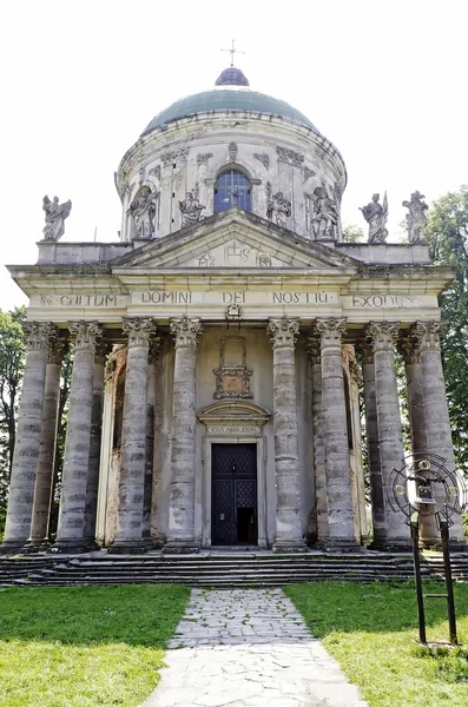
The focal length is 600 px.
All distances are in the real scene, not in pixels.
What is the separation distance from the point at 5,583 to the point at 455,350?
65.7 ft

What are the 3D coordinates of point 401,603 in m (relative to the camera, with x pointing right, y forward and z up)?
(3.32, 11.98, -4.96)

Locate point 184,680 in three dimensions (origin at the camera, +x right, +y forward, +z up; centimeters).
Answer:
(-58, 711, -385)

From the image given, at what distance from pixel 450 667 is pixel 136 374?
44.7ft

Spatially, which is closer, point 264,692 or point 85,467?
point 264,692

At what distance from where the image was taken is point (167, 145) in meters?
26.8

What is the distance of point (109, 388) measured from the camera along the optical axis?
2570cm

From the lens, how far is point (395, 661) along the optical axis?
24.8 feet

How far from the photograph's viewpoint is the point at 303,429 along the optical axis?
2156cm

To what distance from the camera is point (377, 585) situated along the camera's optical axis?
1480cm

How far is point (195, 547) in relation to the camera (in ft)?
57.1

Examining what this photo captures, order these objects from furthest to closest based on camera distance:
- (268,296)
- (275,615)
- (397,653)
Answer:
(268,296)
(275,615)
(397,653)

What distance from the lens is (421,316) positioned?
20328 millimetres

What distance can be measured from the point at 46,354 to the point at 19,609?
32.7 feet

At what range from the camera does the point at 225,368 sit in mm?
21594

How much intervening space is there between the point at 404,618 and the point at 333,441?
27.1 ft

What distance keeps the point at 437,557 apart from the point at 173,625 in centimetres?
1004

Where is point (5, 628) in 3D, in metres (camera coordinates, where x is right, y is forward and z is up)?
(-3.74, 9.90, -4.50)

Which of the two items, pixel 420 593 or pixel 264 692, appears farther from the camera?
pixel 420 593

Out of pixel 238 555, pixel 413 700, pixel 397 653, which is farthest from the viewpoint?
pixel 238 555

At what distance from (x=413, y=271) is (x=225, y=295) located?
21.0ft

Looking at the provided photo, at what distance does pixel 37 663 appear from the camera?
761cm

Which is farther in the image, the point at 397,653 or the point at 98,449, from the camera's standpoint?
the point at 98,449
